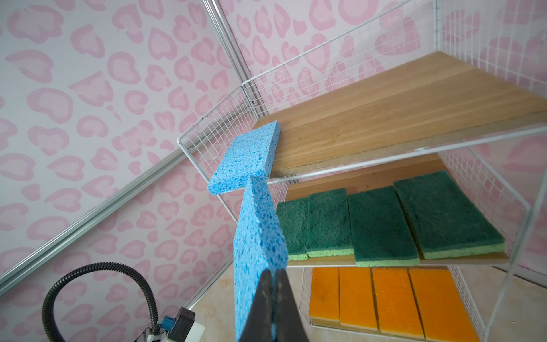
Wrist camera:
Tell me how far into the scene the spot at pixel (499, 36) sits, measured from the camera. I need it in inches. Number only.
9.7
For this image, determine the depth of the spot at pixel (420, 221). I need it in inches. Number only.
9.5
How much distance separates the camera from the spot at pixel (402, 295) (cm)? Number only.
39.1
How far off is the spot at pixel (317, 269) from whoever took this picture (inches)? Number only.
19.8
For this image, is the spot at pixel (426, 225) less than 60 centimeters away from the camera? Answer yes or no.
yes
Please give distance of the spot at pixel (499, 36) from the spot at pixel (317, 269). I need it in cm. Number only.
50.7
